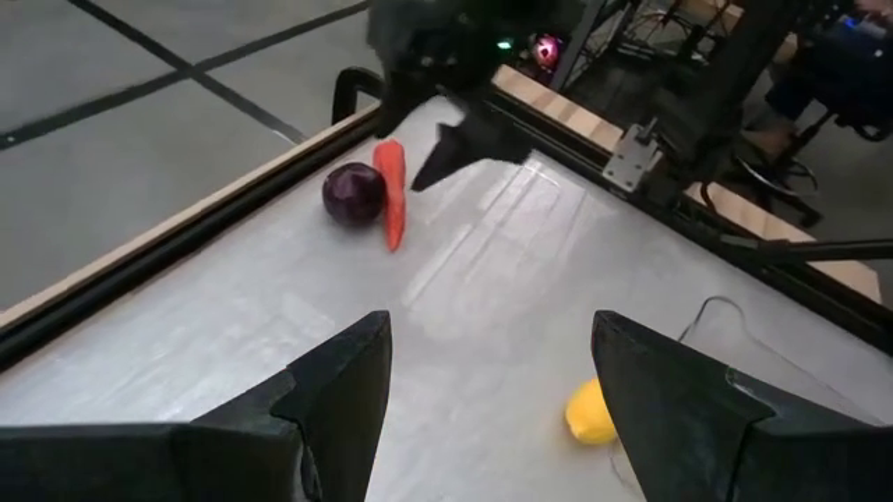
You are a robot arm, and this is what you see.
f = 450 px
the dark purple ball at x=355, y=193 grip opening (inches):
2.5
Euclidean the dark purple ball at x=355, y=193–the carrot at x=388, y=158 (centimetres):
9.2
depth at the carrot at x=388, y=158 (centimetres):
53.2
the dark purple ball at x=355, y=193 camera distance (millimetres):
459
